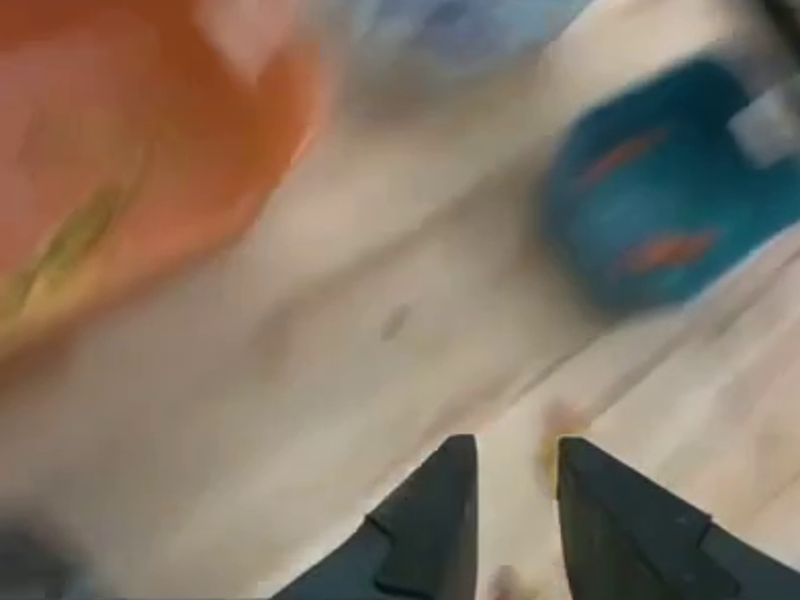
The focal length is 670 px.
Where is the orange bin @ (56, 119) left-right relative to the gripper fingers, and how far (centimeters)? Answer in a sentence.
For the fingers to line up with the orange bin @ (56, 119), the hand should shift 23.8 cm left.
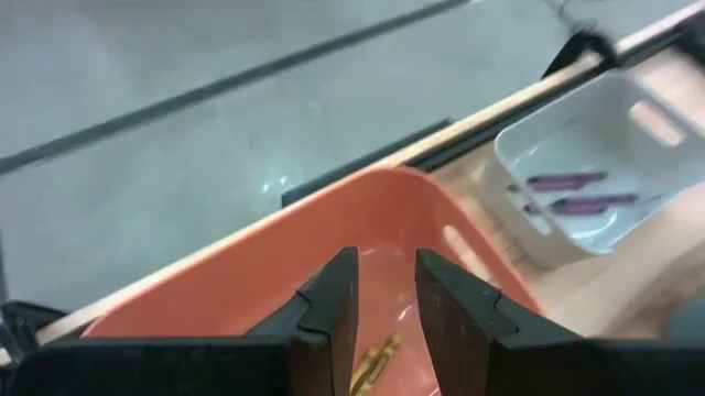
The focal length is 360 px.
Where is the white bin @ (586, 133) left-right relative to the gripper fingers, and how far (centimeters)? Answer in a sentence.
For the fingers to line up with the white bin @ (586, 133), the hand should shift 27.0 cm right.
